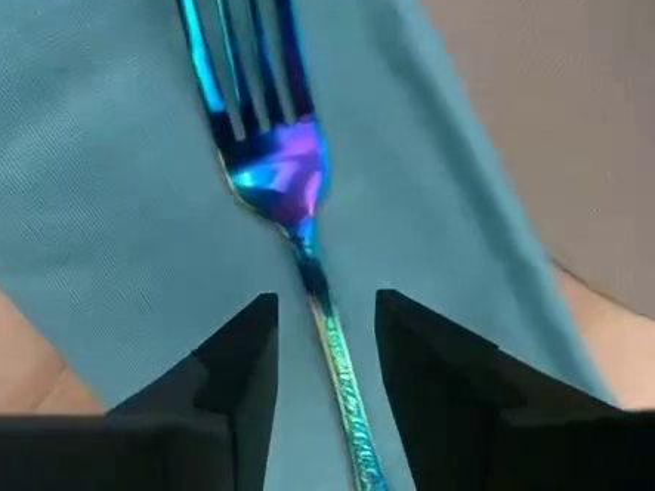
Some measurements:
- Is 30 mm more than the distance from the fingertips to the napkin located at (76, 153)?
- Nope.
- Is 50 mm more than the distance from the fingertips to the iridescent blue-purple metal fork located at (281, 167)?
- Yep.
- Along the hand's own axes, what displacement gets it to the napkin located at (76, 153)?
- Left 60 mm, then up 34 mm, then forward 17 mm.
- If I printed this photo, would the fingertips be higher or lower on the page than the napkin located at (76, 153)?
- Lower.
